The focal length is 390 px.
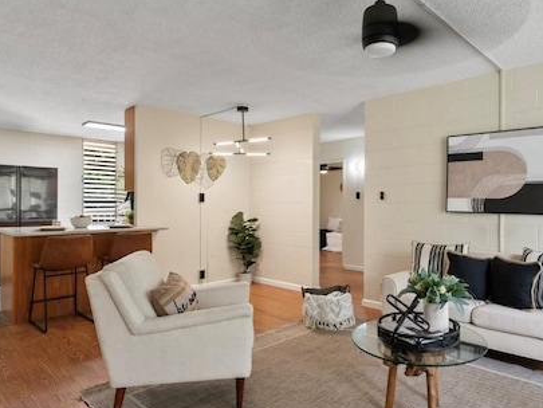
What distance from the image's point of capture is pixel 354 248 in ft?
24.1

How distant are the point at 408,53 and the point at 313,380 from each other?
2.64 m

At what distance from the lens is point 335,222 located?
32.5ft

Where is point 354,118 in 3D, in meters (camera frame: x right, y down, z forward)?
(1.25, -1.26, 5.60)

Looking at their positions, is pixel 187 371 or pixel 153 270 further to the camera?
pixel 153 270

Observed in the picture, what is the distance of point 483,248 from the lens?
3547mm

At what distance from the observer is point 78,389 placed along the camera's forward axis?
285cm

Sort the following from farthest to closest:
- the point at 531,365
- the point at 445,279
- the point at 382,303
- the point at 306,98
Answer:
1. the point at 306,98
2. the point at 382,303
3. the point at 531,365
4. the point at 445,279

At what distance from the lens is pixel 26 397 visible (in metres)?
2.77

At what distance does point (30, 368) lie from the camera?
3.26 meters

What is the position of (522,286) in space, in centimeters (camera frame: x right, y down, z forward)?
(190, 62, 274)

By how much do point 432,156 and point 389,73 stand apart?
1012mm

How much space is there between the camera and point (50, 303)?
4.69 meters

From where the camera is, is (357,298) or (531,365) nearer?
(531,365)

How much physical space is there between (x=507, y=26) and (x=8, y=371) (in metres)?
4.44

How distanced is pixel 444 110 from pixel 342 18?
6.15 feet

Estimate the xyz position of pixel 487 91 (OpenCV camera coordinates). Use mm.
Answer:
(2097, -1085, 3510)

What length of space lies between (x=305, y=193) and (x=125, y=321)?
347 cm

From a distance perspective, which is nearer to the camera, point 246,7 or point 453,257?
point 246,7

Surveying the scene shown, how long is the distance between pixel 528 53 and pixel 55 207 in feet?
22.8

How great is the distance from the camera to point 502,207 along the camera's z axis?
11.1ft

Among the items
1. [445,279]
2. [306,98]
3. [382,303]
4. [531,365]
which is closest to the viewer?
[445,279]

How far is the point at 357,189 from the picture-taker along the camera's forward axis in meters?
7.24
